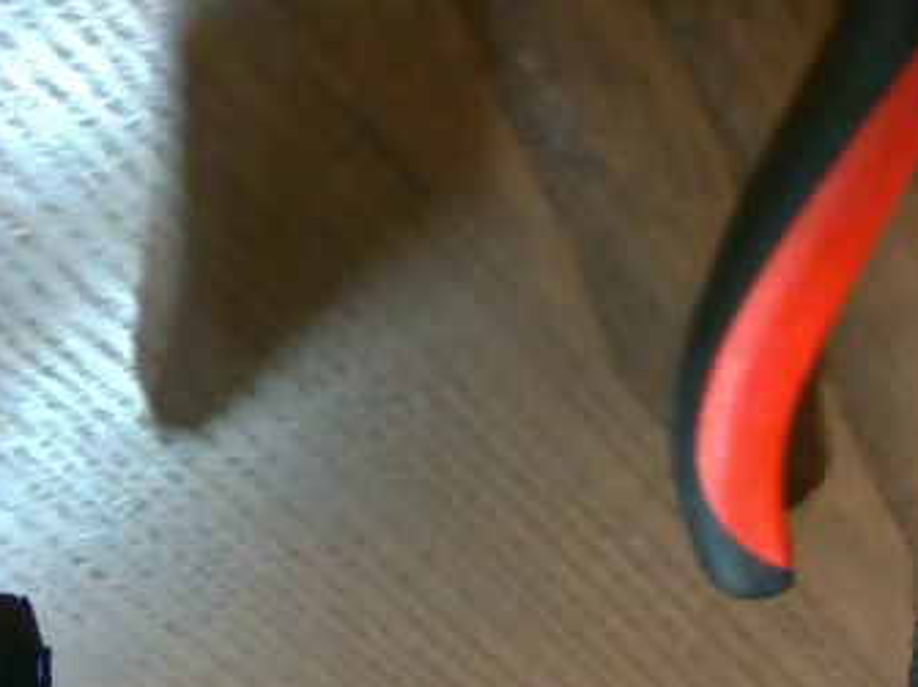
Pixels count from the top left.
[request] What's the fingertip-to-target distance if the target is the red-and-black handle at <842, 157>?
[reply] approx. 2.4 in
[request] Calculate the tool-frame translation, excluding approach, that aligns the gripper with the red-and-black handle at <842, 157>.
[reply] 1.3 in right, 2.1 in up
